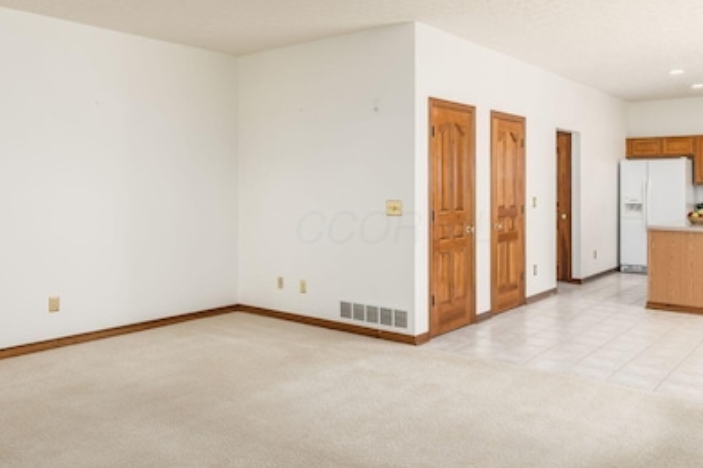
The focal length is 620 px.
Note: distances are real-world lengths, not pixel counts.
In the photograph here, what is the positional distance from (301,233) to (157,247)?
4.56 feet

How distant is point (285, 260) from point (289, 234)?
0.27 m

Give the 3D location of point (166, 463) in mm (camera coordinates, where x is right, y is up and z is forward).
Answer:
(-877, -1104, 3082)

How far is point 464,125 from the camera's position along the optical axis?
18.9 feet

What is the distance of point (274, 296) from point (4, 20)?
3329mm

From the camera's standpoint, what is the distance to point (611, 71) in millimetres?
7178

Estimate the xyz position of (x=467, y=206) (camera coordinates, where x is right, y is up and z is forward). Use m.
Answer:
(1.13, 0.27, 5.85)

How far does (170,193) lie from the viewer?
20.6ft

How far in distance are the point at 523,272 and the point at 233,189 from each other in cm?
333

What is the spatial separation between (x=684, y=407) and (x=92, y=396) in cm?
367

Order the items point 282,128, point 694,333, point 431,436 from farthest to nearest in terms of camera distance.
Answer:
point 282,128 → point 694,333 → point 431,436

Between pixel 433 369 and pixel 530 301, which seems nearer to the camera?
pixel 433 369

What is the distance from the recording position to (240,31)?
18.3ft

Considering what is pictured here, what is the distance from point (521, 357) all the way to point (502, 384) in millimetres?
705

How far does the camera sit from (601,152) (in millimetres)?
8729

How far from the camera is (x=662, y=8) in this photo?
460 centimetres

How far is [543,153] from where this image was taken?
7157 mm

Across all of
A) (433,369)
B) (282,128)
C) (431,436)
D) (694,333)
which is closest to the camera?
(431,436)

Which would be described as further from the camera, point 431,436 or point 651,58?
point 651,58

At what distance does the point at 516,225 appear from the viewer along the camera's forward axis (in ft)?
21.7

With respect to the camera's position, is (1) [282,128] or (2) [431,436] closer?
(2) [431,436]

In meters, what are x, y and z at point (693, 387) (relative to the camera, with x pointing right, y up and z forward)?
(2.25, -1.01, 3.88)

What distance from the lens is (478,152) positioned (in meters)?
5.96
